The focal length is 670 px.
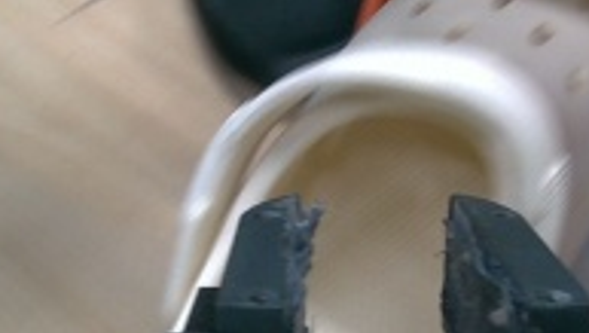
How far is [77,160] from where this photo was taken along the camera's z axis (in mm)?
318

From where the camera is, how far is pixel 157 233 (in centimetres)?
27.9

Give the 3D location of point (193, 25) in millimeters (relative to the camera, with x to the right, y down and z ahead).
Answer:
(-54, -76, 372)

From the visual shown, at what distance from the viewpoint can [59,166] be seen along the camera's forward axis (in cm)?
31.7

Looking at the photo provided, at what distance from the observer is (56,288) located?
0.27m

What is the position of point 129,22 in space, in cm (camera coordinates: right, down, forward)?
(-9.2, -8.0, 38.5)

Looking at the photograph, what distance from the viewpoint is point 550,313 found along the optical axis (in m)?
0.07

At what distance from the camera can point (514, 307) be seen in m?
0.07

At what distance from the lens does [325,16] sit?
1.032 ft

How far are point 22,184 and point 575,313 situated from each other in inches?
11.36

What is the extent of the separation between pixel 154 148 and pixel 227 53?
5.7 centimetres

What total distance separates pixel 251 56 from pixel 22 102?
0.428ft

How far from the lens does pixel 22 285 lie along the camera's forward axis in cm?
27.4

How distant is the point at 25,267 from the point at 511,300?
0.25 metres

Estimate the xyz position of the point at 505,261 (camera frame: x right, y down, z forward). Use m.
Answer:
(0.027, 0.012, 0.083)

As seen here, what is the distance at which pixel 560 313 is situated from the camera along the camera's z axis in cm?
7.2
